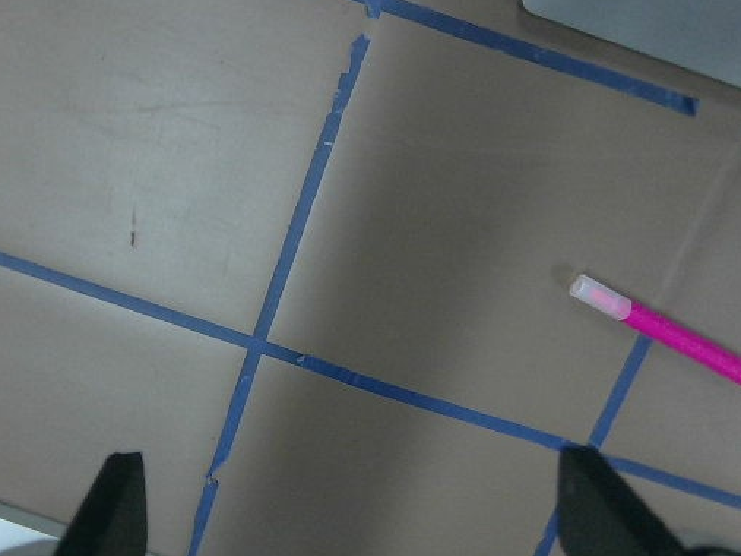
Tell me the along-axis distance from the gripper's tips to the pen located at (661, 329).
(A) 27.2cm (B) 14.1cm
-> A
How far left/right must the TCP travel to sit in line with the pen located at (661, 329)?
(A) 22.4cm right (B) 22.4cm left
-> A
